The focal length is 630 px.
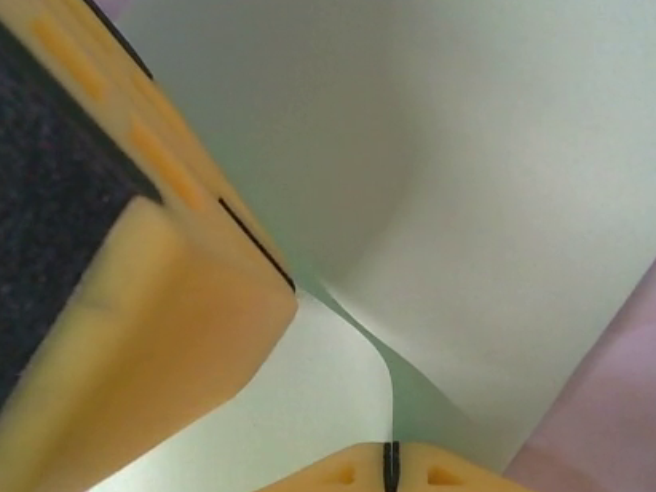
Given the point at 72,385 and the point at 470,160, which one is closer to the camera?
the point at 72,385

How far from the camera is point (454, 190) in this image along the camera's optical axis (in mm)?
94

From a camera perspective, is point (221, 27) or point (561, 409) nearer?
point (561, 409)

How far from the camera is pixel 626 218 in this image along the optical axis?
85 mm

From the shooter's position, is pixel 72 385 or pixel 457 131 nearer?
pixel 72 385

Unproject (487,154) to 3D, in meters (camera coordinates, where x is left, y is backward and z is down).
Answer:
(-0.024, -0.092, -0.014)

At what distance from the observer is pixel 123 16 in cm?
11.6

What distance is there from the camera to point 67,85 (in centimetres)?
4.7

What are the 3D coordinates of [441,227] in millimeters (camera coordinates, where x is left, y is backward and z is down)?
(-17, -94, -3)

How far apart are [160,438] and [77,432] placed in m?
0.017

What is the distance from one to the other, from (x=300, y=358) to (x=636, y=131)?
0.061 m

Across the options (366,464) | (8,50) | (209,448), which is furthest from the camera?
(209,448)

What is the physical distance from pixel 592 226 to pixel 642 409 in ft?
0.087

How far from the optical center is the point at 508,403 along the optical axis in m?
0.090

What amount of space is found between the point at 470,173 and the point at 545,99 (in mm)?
15

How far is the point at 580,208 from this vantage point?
87mm

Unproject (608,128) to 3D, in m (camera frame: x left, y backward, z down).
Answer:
(-0.040, -0.086, -0.017)

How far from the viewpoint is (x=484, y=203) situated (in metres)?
0.092

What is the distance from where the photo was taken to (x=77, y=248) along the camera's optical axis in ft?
0.144

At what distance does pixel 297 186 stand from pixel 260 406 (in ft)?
0.120

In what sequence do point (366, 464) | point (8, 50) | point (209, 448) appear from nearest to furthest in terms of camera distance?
point (8, 50) < point (366, 464) < point (209, 448)

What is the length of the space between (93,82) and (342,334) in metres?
0.057

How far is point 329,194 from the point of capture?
3.98 inches
